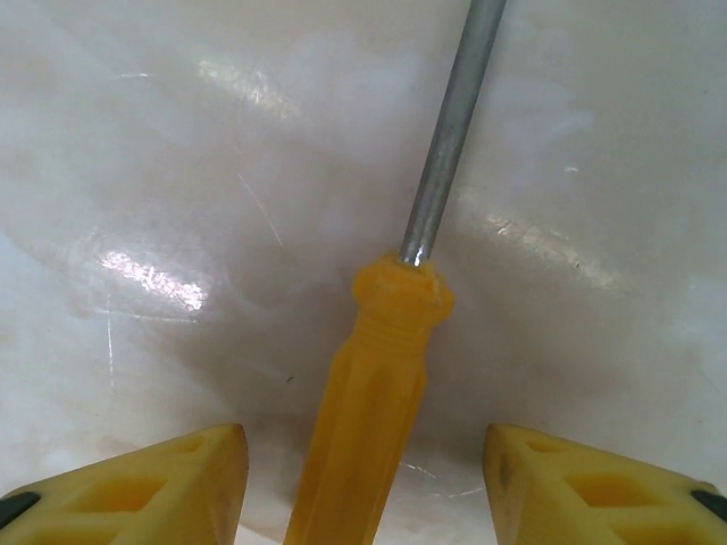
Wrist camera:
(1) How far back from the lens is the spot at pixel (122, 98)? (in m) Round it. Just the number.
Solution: 0.08
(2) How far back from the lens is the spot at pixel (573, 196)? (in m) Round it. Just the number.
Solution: 0.08
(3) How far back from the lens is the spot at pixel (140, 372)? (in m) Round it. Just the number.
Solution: 0.09
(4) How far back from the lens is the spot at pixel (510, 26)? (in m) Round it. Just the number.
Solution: 0.07
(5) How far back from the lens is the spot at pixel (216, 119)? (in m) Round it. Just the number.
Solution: 0.08
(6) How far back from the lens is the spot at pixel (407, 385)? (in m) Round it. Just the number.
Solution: 0.08
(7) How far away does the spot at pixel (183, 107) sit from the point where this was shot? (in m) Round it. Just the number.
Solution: 0.08
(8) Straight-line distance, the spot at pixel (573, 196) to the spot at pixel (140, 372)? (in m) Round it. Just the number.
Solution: 0.09
